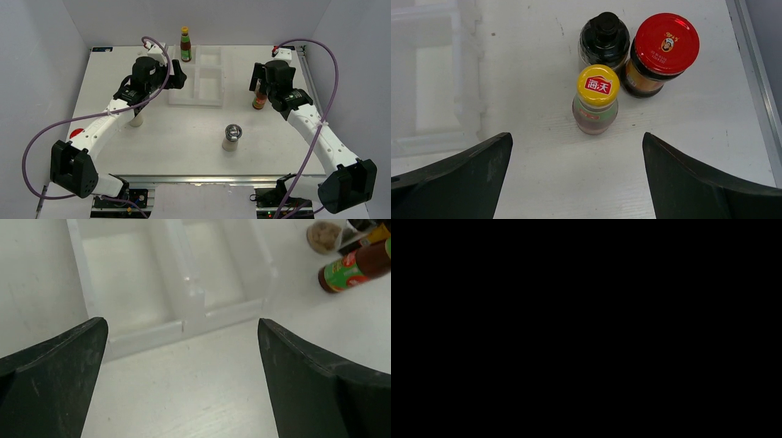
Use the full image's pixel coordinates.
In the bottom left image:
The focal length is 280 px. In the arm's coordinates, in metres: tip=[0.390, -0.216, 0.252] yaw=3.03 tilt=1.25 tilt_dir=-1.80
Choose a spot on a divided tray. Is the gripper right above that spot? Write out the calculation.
Divided tray: pixel (170, 226)
Where the gripper would land: (130, 364)
Gap right in the image ~ 0.027 m
Gap up in the image ~ 0.158 m
Image right, in the arm's axes = (cos(yaw), sin(yaw)) = (cos(3.03), sin(3.03)) = (-0.994, 0.111)
Image up, in the arm's axes = (-sin(yaw), cos(yaw)) = (-0.111, -0.994)
Move = gap right * image right + gap up * image up = 0.027 * (-0.994, 0.111) + 0.158 * (-0.111, -0.994) = (-0.044, -0.154) m
Target = tip + move = (0.390, -0.216) + (-0.044, -0.154) = (0.346, -0.370) m
Length of the move = sqrt((-0.044)**2 + (-0.154)**2) = 0.160 m
Lined up (within 0.02 m)? 0.160 >= 0.02, so no
